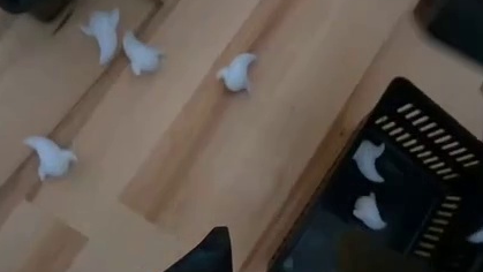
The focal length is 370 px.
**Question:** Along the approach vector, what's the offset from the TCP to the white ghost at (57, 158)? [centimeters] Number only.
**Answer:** 12.2

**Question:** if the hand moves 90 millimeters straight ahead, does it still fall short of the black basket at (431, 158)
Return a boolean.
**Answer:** true

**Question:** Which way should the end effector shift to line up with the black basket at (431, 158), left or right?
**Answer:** right

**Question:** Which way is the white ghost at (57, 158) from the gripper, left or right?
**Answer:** left

